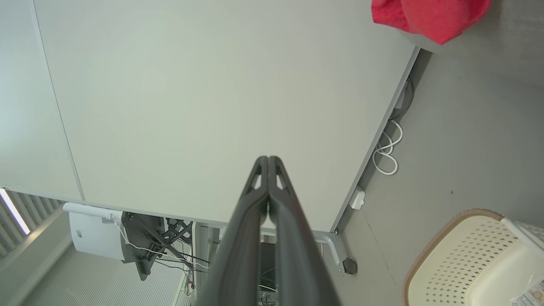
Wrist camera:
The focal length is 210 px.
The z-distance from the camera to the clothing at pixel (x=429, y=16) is 17.4 centimetres.
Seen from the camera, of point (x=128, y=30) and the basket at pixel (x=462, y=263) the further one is point (x=128, y=30).
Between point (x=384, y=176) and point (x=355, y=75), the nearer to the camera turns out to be point (x=355, y=75).
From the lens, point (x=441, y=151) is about 57.9 centimetres away.
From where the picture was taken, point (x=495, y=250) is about 36.8 centimetres away.
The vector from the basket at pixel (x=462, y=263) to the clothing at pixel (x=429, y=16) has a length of 48.5 centimetres.
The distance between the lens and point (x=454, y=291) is 42.8 centimetres.
